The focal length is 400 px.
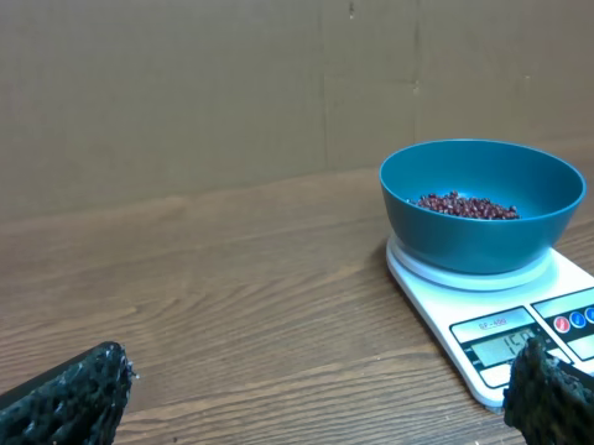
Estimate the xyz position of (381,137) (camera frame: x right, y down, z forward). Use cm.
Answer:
(13.4, -13.3, 62.5)

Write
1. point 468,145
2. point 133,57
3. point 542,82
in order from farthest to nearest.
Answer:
point 542,82, point 133,57, point 468,145

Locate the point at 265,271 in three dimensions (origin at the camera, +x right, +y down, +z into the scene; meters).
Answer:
(-0.032, 0.050, 0.417)

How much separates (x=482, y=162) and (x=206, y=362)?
323mm

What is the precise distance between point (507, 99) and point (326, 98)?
30.7 cm

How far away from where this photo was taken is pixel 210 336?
1.126ft

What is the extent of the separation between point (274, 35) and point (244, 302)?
35.8 cm

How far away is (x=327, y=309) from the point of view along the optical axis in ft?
1.170

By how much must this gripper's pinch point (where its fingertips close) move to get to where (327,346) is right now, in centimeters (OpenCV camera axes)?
(1.8, 6.5, 22.4)

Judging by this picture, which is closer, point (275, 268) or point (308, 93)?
point (275, 268)

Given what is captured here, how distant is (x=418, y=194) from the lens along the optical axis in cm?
41.1

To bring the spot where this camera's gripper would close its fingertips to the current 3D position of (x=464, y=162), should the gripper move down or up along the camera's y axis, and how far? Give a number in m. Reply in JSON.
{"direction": "up", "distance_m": 0.096}

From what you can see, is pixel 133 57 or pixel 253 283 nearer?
pixel 253 283

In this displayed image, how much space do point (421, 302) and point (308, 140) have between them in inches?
13.84

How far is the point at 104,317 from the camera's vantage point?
14.93 inches

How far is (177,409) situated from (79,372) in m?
0.232

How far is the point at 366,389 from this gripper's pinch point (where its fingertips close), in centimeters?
20.9

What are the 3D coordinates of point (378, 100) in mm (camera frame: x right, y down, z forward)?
(122, -183, 597)

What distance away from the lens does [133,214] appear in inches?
22.07

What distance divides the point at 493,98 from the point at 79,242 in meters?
0.634

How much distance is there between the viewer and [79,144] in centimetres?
55.5

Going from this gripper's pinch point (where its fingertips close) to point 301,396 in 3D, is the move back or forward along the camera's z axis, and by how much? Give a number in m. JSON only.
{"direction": "forward", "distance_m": 0.187}

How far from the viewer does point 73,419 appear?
3.12 inches

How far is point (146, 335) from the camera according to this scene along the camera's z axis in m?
0.352

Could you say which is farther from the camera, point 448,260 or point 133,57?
point 133,57

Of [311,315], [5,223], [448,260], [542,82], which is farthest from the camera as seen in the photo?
[542,82]

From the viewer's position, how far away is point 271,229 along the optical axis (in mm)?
490
